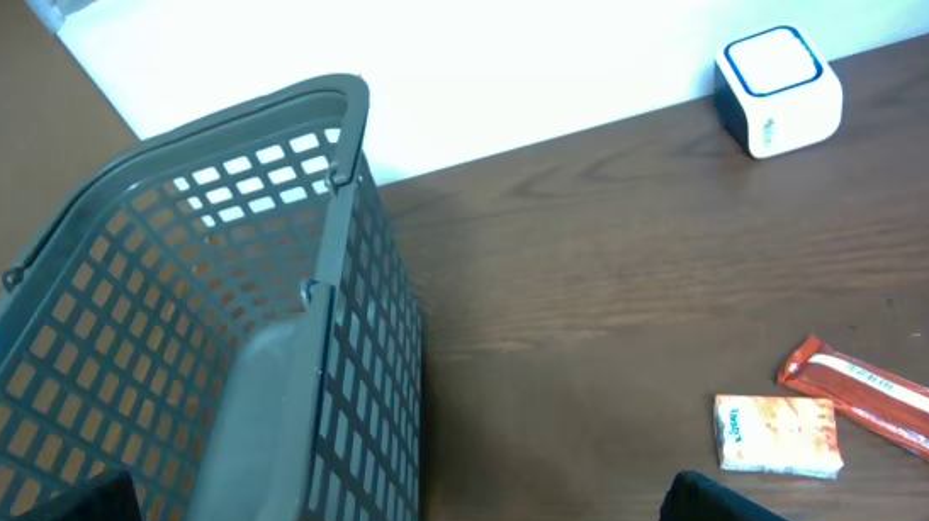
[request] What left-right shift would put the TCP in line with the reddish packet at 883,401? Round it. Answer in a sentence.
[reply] To be in line with the reddish packet at 883,401, the fingertips should slide 34 centimetres to the right.
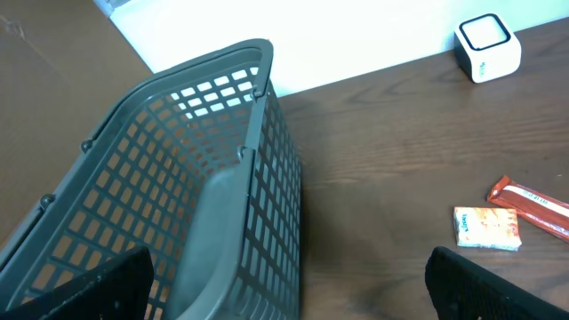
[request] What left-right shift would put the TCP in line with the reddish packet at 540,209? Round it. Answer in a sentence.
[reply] To be in line with the reddish packet at 540,209, the fingertips should slide 34 centimetres to the right.
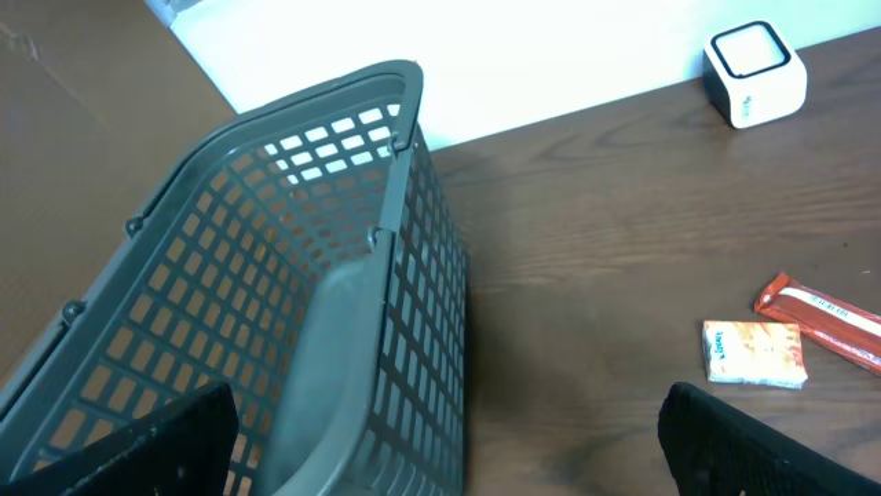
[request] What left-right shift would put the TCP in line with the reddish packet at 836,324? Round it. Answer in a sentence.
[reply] To be in line with the reddish packet at 836,324, the fingertips should slide 34 centimetres to the right.
